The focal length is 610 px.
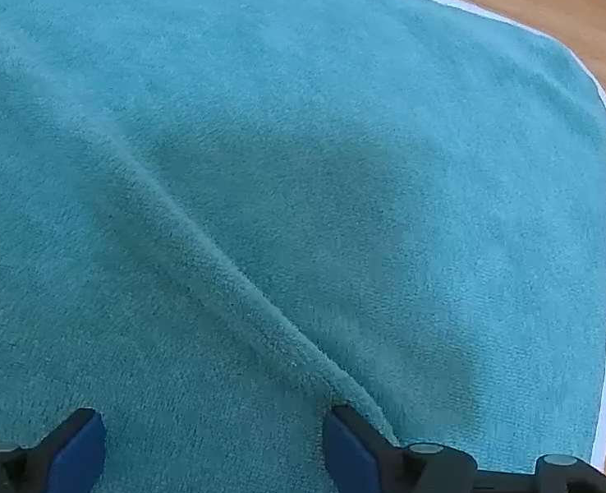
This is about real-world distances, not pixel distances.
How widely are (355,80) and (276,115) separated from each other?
3.6cm

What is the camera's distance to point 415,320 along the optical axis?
195 mm

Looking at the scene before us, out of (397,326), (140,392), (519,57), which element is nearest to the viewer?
(140,392)

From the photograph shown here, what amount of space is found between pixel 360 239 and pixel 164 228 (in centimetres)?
6.7

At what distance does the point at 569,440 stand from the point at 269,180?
136 millimetres

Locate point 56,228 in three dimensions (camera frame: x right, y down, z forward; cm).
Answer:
(-7.0, -0.6, 16.6)

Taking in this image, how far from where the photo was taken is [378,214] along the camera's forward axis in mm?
208

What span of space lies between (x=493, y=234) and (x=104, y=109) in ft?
0.48

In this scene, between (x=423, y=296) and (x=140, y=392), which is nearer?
(x=140, y=392)

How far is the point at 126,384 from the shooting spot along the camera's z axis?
0.15 meters

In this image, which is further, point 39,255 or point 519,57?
point 519,57

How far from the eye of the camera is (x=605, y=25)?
0.27 m

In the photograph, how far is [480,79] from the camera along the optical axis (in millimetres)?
240

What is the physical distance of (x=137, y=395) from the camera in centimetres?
15.1

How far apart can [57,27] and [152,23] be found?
0.127 feet

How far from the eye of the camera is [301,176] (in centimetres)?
21.0

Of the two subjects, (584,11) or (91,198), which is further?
(584,11)

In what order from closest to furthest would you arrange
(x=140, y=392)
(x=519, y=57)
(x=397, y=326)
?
(x=140, y=392)
(x=397, y=326)
(x=519, y=57)

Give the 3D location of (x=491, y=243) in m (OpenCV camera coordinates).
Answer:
(0.067, -0.002, 0.211)

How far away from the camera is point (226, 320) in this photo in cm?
16.1

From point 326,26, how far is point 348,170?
0.07 metres

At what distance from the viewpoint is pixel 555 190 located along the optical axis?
0.740ft

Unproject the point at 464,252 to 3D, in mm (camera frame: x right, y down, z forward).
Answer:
(56, 2, 208)
